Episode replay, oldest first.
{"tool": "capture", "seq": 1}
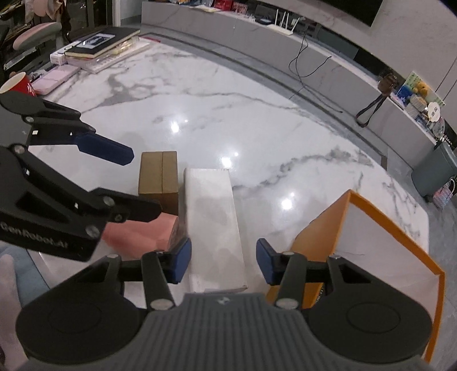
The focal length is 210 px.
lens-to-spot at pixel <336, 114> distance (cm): 127.9
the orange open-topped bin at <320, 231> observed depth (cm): 20.1
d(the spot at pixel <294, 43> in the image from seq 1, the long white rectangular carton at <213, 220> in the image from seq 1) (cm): 155.5
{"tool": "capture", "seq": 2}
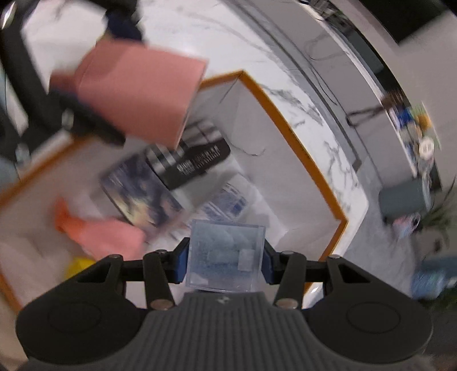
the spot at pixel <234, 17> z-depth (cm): 44.4
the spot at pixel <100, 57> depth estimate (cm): 9.0
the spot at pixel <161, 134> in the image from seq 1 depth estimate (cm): 33.3
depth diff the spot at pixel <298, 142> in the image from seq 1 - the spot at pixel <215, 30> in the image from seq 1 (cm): -107.6
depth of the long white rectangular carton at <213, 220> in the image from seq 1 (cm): 23.9
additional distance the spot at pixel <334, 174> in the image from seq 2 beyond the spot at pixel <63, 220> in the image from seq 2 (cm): 23.5
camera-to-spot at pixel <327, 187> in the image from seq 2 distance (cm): 23.7
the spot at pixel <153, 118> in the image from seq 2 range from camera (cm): 11.8
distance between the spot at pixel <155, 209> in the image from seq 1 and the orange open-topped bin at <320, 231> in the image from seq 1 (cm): 15.9
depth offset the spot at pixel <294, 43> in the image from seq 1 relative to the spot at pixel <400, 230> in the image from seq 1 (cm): 103.9
